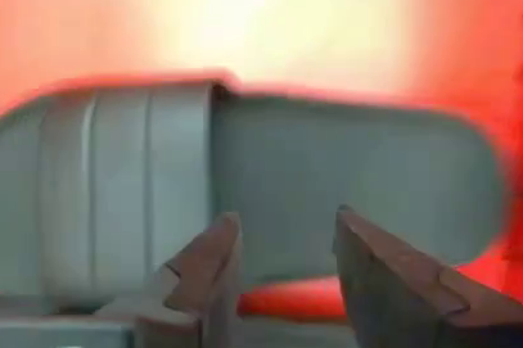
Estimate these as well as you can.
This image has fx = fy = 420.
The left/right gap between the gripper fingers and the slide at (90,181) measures 0.070 meters left.
